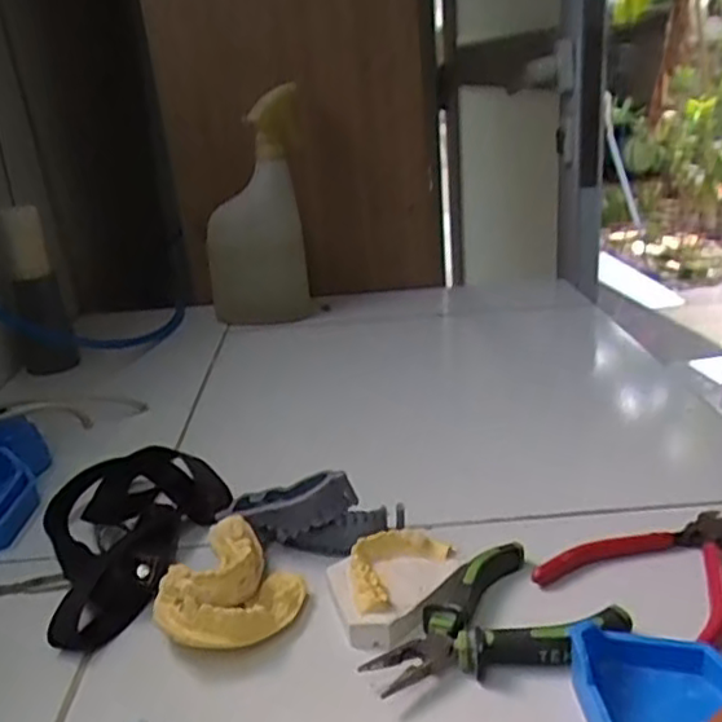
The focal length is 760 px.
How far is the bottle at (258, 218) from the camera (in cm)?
78.9
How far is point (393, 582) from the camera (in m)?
0.36
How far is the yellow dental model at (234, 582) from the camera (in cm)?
37.4
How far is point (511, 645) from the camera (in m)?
0.34
